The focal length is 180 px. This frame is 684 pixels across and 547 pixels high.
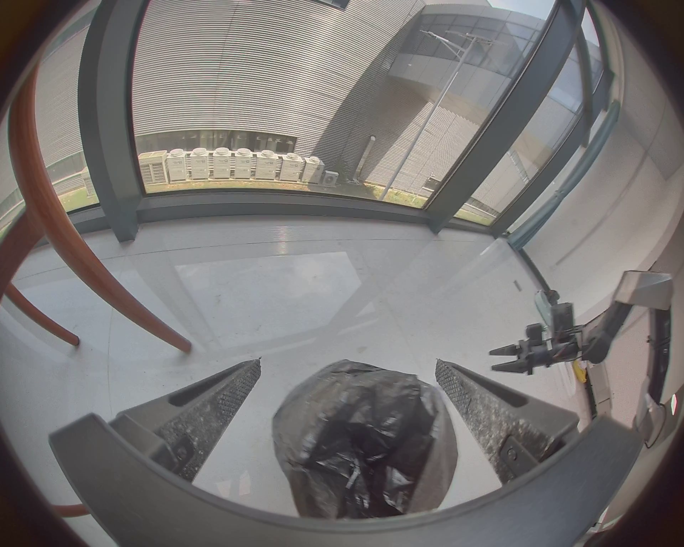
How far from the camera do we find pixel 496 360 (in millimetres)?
662

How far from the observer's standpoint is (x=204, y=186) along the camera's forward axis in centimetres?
52.9

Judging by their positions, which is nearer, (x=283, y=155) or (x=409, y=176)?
(x=283, y=155)

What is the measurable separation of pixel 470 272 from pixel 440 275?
1.115 ft

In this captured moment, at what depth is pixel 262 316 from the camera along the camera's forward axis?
1.453 ft

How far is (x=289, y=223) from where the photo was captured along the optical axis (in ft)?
2.15

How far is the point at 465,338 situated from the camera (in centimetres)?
66.6

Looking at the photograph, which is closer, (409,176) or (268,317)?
(268,317)

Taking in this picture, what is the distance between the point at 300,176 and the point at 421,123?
0.58 metres

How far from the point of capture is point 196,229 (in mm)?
500

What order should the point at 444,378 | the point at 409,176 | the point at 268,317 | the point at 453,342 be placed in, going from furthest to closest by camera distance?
the point at 409,176, the point at 453,342, the point at 268,317, the point at 444,378

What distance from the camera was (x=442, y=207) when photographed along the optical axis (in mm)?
1017

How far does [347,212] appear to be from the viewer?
0.78 metres

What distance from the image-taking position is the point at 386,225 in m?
0.89

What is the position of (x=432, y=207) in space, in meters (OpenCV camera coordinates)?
(0.582, -0.422, 1.071)

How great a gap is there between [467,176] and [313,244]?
37.10 inches

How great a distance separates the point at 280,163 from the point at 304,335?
590 millimetres

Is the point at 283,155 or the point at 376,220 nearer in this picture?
the point at 283,155

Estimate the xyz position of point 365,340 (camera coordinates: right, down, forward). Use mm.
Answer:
(68, 187, 504)

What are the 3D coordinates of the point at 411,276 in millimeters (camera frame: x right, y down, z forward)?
(289, 11, 735)

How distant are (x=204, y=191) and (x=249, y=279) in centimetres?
39.3

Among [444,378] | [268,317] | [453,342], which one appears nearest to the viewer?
[444,378]

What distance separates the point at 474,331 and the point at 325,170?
0.95 m
